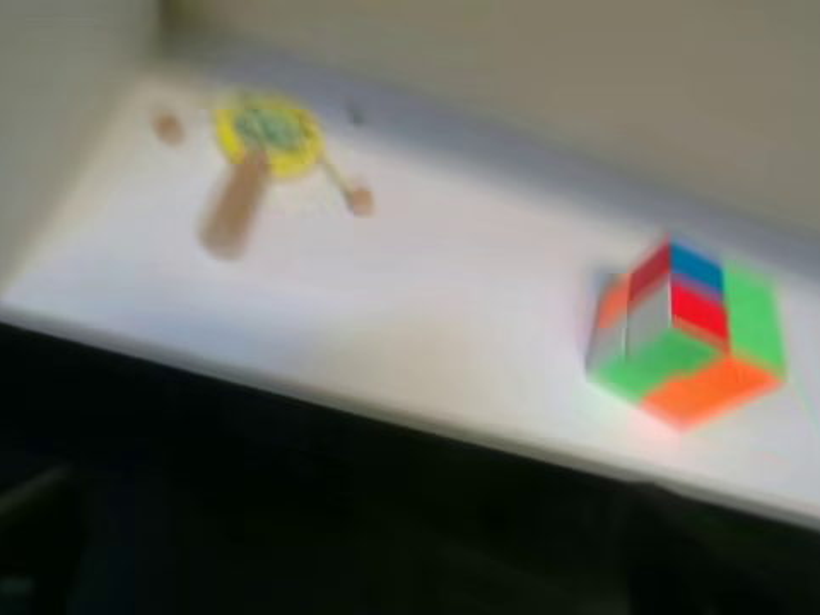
[request] what sideways move puts the gripper in line with the colour cube seen at <685, 349> (centimetres)? Count right as positive.
[reply] 12.6
[request] how far do the fingers have to go forward to get to the colour cube seen at <685, 349>
(Unit: centimetres)
[reply] 11.1
